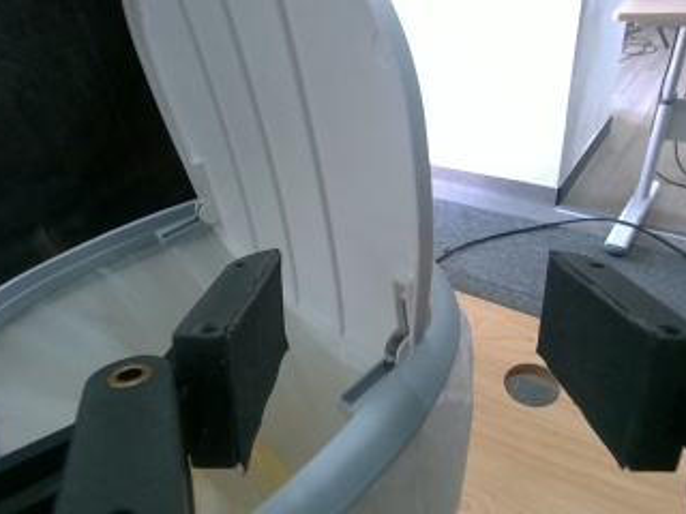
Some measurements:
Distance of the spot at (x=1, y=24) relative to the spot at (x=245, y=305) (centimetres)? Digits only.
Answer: 130.6
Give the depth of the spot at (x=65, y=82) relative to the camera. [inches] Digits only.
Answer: 46.1
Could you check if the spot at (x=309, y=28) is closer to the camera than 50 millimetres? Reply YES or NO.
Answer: NO.
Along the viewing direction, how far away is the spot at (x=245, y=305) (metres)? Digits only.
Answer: 0.079
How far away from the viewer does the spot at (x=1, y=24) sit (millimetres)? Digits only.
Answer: 1044
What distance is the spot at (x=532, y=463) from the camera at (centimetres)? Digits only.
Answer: 35.9
